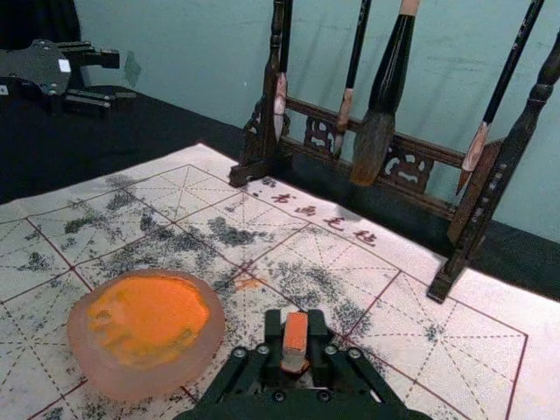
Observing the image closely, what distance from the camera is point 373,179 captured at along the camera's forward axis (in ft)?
1.05

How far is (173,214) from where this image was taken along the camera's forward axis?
1.174ft

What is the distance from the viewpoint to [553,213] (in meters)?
0.36

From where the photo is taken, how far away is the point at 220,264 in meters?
0.30

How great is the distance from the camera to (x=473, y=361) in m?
0.23

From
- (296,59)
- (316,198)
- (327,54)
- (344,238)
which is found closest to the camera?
(344,238)

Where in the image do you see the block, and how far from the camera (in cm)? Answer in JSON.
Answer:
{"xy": [295, 336], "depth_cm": 15.3}

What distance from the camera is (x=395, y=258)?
0.32m

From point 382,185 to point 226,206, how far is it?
167 millimetres

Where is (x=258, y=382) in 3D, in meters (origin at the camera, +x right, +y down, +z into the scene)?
(-0.008, 0.068, 0.135)

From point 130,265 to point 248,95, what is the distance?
14.57 inches

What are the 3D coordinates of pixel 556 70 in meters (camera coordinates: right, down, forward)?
(0.178, -0.089, 0.218)

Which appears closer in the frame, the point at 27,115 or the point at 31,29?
the point at 27,115

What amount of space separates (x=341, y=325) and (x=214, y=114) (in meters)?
0.49

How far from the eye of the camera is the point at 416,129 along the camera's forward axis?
420 mm

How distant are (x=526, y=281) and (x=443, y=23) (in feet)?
0.90

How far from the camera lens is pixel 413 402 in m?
0.20

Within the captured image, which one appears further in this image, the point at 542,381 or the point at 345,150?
the point at 345,150
